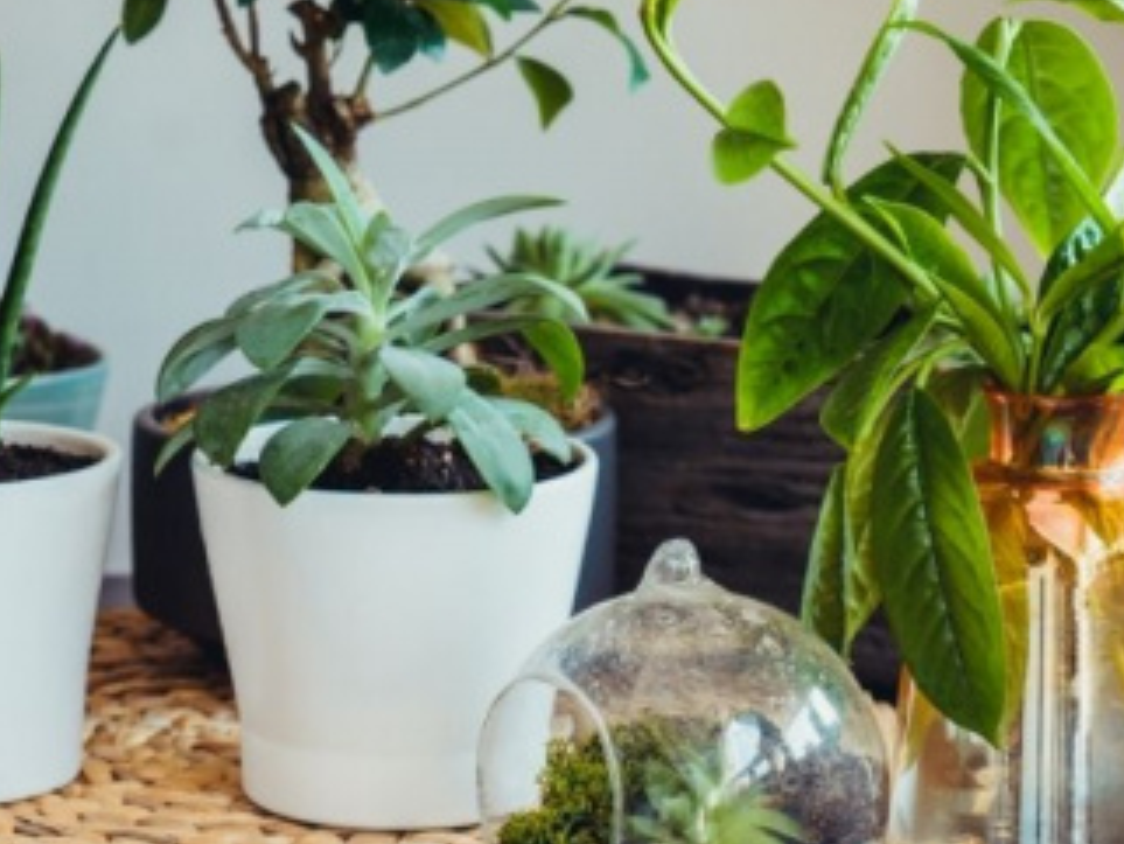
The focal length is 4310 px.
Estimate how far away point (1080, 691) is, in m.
1.498
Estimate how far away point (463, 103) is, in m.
2.390
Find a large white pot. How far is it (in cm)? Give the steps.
Location: (383, 635)
Edges: (239, 772), (586, 450)
Apparent size = √((586 - 239)² + (772 - 450)²) = 473 px
Physical size ≈ 17.5 cm
Depth = focal length × physical size / apparent size = 4310 × 17.5 / 473 = 159.5 cm
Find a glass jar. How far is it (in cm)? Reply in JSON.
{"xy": [1073, 709], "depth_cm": 149.8}
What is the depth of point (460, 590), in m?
1.585
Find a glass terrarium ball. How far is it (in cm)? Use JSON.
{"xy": [684, 782], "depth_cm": 145.8}
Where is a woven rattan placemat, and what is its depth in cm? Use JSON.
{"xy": [162, 828], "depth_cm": 161.4}
